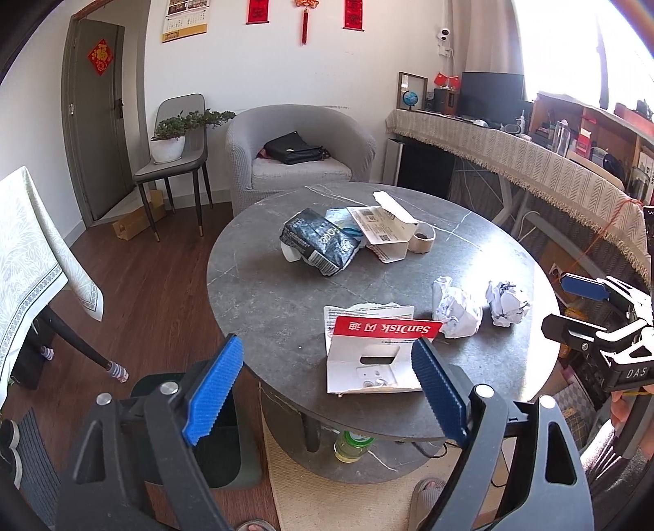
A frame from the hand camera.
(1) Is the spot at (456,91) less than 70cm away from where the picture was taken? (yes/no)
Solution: No
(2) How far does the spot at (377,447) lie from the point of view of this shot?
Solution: Approximately 42.5cm.
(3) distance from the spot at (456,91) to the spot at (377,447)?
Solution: Around 206.6cm.
